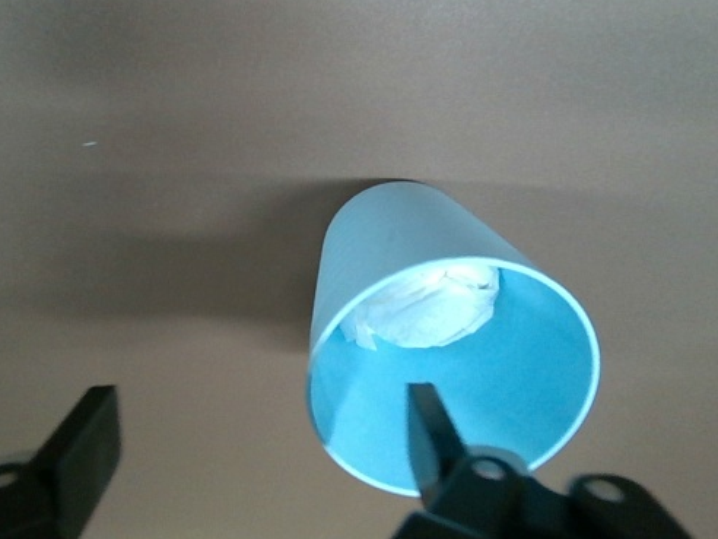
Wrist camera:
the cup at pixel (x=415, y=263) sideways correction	Right: 0.04 metres
